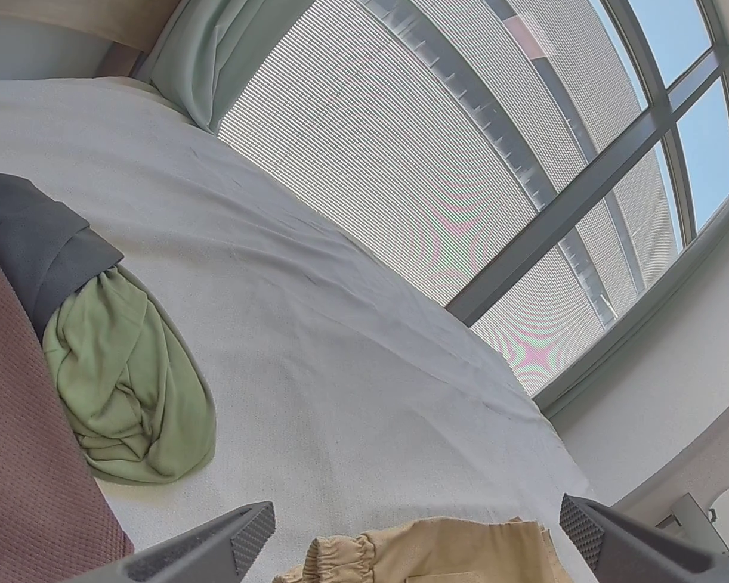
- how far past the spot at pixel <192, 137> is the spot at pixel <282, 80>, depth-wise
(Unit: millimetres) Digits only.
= 220
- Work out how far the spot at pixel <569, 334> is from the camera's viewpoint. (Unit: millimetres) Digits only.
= 1628
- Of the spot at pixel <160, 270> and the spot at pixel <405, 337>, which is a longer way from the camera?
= spot at pixel <405, 337>
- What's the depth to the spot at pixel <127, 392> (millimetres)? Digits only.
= 146
